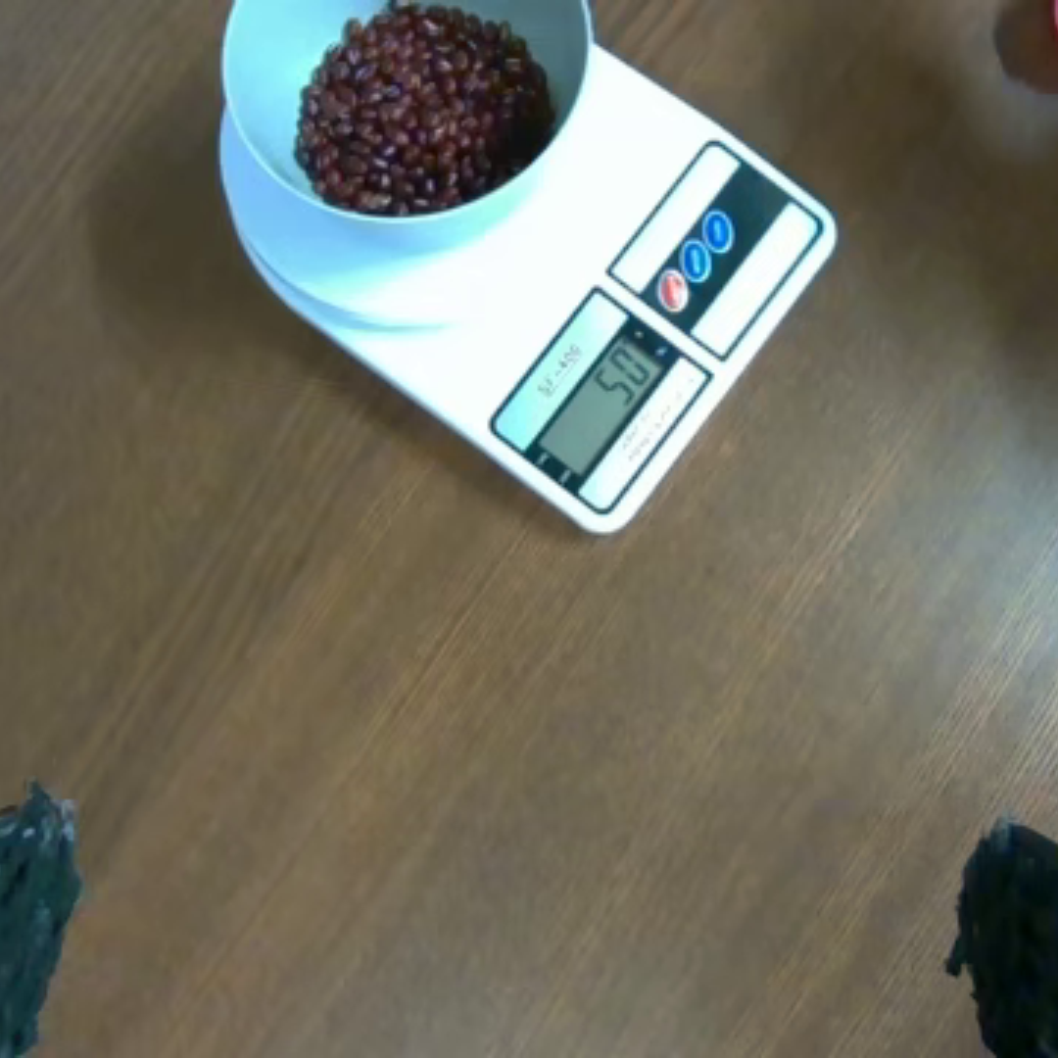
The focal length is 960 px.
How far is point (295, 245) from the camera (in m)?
0.345
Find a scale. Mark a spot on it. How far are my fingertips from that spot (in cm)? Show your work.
Where the fingertips would meet: pixel (524, 868), depth ≈ 9.5 cm
Scale: pixel (568, 333), depth ≈ 35.4 cm
Ahead = object depth - fingertip depth = 35.4 - 9.5 = 25.9 cm
Right of the fingertips ≈ 1.4 cm
Down from the fingertips ≈ -10.7 cm
Distance = √(ahead² + right² + down²) = √(25.9² + 1.4² + (-10.7)²) = 28.1 cm
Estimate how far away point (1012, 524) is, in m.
0.356
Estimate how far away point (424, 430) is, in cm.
37.4
